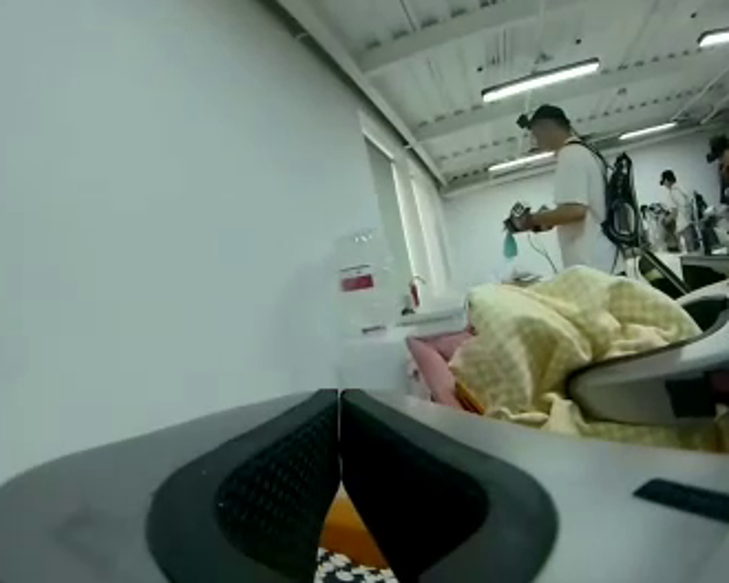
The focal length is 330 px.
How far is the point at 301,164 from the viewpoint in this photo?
60.19 inches

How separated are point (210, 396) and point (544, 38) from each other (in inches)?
133.13

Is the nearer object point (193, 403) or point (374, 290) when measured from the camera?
point (193, 403)

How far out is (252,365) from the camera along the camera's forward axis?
1.062 meters

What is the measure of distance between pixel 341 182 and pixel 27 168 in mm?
1655

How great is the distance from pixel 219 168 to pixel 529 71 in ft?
10.656

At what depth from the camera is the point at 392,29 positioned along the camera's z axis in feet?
6.274

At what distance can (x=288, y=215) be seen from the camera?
53.61 inches

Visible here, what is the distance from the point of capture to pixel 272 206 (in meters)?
1.267

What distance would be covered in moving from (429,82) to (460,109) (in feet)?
2.696

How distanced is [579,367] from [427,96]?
347.1 centimetres

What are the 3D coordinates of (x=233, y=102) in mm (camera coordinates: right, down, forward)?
(-504, -723, 1084)

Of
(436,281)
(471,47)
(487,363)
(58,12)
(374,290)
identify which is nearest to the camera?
(487,363)

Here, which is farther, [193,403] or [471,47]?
[471,47]

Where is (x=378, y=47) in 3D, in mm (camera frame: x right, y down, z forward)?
(147, -1793, 2058)

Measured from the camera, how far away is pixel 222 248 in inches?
38.97

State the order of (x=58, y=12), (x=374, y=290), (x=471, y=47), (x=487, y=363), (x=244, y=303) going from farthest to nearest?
1. (x=471, y=47)
2. (x=374, y=290)
3. (x=244, y=303)
4. (x=58, y=12)
5. (x=487, y=363)

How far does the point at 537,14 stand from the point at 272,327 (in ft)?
8.304

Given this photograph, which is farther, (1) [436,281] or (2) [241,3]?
(1) [436,281]

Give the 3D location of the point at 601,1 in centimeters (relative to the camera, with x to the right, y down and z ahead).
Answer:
(171.2, -186.0, 150.2)

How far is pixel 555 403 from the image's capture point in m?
0.164

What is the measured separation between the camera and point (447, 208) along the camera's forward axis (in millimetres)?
4695

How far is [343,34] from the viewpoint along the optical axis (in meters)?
1.867
